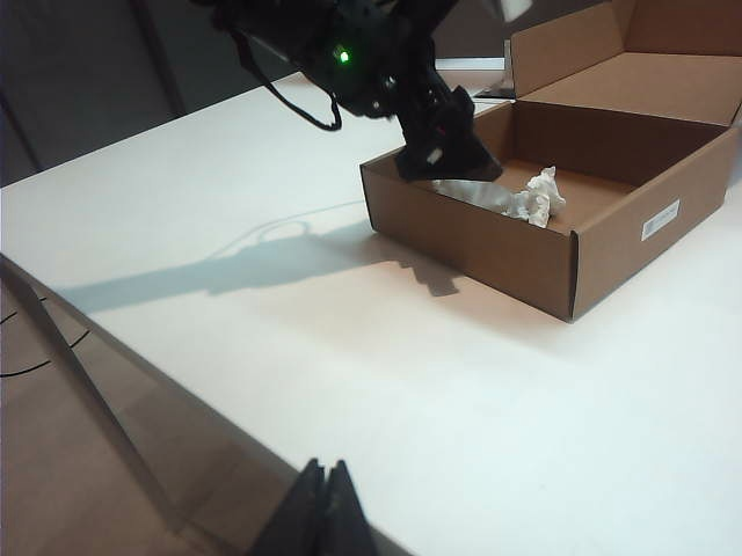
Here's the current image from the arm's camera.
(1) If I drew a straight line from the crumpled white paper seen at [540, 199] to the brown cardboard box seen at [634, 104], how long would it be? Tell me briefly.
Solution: Just about 12.7cm.
